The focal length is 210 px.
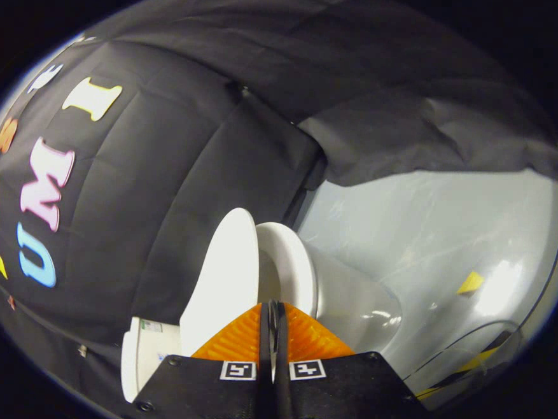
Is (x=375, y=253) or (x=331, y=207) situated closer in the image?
(x=375, y=253)

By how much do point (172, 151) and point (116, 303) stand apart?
90.3 cm

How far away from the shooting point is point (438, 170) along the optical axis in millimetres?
527

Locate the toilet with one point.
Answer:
[350, 305]

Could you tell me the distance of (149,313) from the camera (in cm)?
78.9

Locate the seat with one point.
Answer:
(290,267)

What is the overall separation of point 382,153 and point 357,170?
0.18 meters

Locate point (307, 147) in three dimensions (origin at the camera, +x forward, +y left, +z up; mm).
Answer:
(1035, -152, 378)

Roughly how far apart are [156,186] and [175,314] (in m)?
0.79

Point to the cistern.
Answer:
(147, 355)

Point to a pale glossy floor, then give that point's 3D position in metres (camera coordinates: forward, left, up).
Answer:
(434,242), at (0.459, -0.456, -0.101)

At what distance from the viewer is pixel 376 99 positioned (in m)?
0.50

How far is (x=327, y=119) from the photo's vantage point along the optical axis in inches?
28.61

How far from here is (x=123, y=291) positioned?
697 millimetres

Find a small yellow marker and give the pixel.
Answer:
[471, 282]

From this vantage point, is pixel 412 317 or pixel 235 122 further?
pixel 235 122

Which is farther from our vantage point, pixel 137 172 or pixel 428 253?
pixel 137 172

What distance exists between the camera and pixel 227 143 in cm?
81.2

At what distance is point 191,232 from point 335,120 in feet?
2.64

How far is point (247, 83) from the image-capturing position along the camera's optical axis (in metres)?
0.66

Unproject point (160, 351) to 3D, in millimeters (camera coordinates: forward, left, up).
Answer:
(347, 323, -438)

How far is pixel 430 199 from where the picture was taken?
0.53 m
